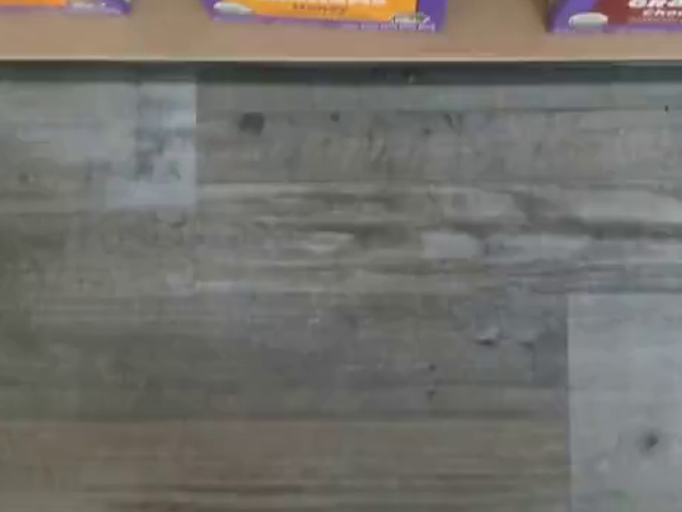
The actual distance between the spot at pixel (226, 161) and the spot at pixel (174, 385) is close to one hundred fifty-four millimetres.
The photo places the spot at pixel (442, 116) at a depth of five hundred ninety-four millimetres.
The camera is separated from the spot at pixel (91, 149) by six hundred five millimetres.
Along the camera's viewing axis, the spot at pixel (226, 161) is five hundred ninety-nine millimetres out.
